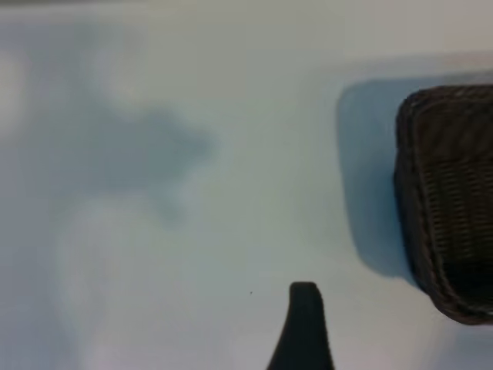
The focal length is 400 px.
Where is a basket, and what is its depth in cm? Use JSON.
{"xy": [444, 163], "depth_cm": 43.0}
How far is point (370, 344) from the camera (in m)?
0.40
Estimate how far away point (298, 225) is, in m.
0.41
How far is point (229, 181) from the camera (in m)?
0.41
